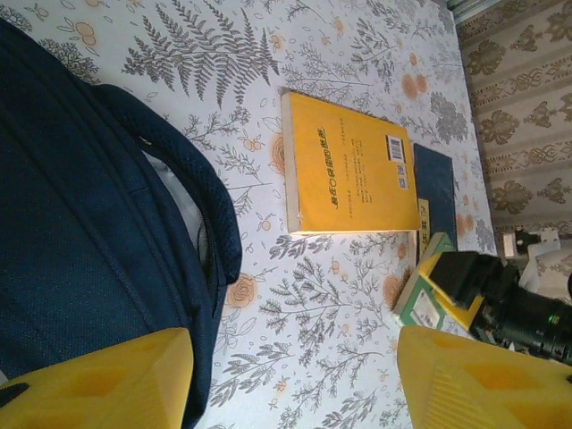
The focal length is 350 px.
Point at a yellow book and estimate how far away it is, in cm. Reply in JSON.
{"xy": [349, 158], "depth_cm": 39.1}
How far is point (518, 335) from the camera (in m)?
0.341
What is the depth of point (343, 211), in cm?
37.2
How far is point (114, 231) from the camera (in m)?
0.170
